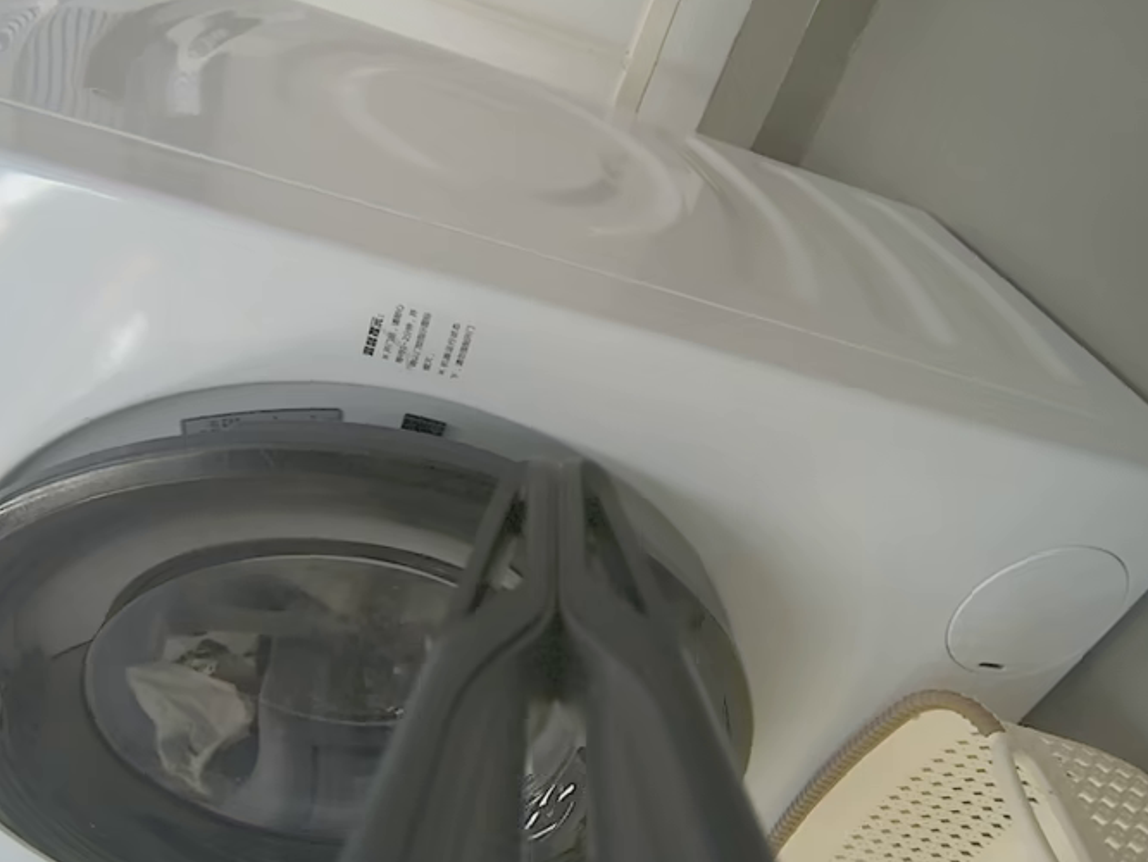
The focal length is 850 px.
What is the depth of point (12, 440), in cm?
39.9
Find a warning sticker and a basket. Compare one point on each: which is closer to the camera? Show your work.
Warning sticker: pixel (412, 340), depth ≈ 37.6 cm
Basket: pixel (986, 849), depth ≈ 54.2 cm
Comparison: 37.6 < 54.2
Closer to the camera: warning sticker
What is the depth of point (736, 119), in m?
1.098
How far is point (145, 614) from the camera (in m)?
0.435
